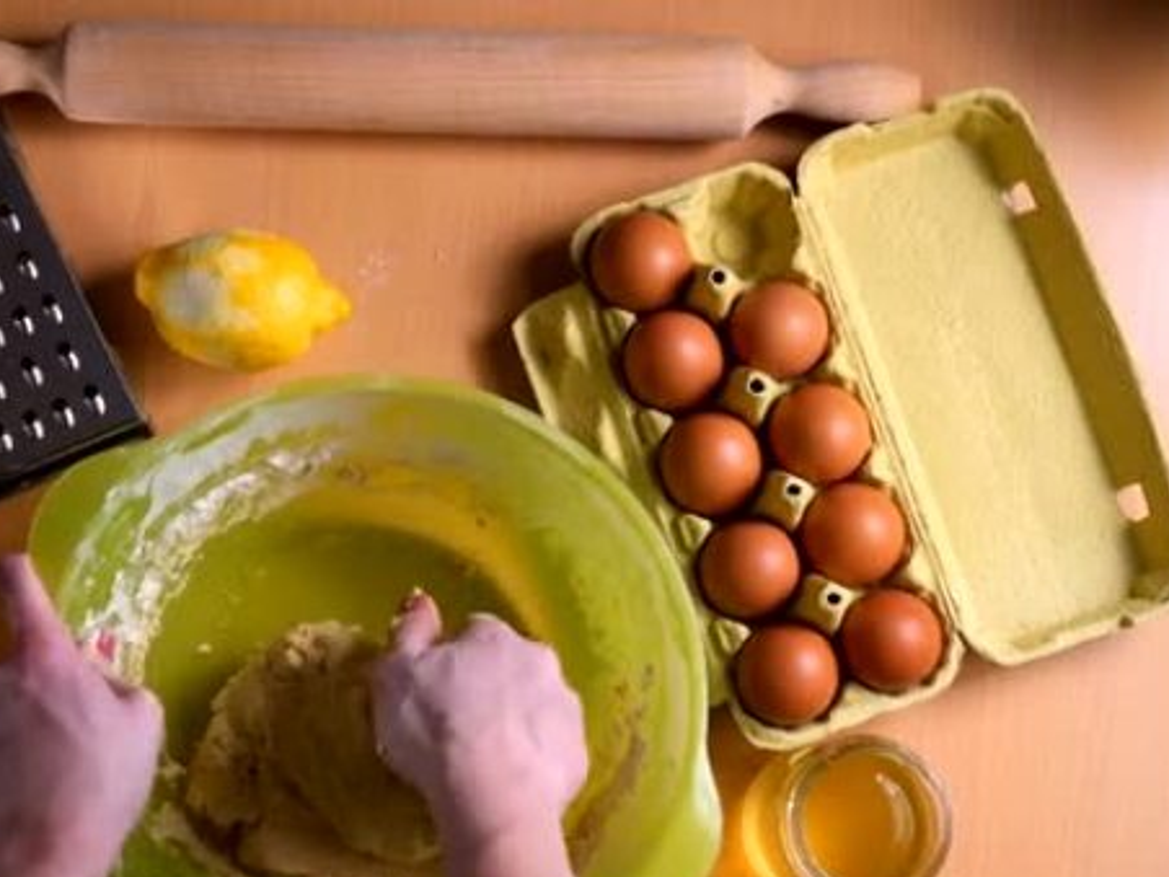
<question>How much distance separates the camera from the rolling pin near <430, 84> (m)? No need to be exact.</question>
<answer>Approx. 1.12 meters.</answer>
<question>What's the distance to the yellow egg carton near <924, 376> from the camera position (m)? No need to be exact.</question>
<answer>Approx. 1.14 meters.</answer>
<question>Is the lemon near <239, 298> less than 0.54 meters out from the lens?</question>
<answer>No.</answer>
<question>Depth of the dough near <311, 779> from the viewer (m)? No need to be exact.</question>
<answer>Approx. 1.07 meters.</answer>
